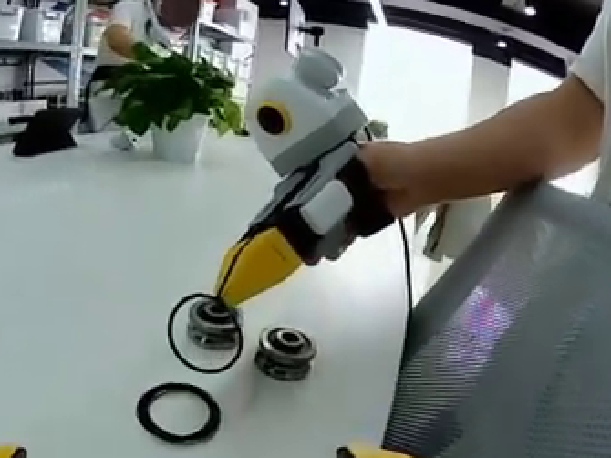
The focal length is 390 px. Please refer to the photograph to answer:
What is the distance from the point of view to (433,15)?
4825 millimetres

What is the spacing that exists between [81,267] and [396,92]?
18.329 feet

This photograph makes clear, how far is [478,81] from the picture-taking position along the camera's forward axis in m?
5.03

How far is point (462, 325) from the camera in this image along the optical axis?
32.9cm

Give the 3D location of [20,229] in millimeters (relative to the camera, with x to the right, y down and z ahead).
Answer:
(-335, -9, 371)

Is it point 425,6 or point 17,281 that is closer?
point 17,281

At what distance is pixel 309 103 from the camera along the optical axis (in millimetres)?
260

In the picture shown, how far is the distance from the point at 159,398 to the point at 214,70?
35.80 inches

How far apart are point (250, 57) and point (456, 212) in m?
4.54

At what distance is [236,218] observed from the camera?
0.56 m

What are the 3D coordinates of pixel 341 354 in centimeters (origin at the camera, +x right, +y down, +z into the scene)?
(3.1, 9.6, 29.0)

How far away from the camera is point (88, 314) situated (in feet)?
0.84

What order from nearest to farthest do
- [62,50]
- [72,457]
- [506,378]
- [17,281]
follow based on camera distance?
[72,457]
[506,378]
[17,281]
[62,50]

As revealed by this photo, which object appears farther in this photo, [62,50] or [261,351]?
[62,50]

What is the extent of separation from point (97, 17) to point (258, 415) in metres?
3.26

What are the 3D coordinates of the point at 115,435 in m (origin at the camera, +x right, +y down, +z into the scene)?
(-0.094, 0.107, 0.162)

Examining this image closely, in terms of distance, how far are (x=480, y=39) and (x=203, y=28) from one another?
392.3 cm

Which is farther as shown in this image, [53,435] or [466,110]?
[466,110]

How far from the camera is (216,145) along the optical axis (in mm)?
1379

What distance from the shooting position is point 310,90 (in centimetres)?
26.5

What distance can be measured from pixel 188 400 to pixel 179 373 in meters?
0.03

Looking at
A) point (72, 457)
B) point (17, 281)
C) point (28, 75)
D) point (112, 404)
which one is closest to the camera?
point (72, 457)

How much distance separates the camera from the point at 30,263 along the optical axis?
0.999 ft
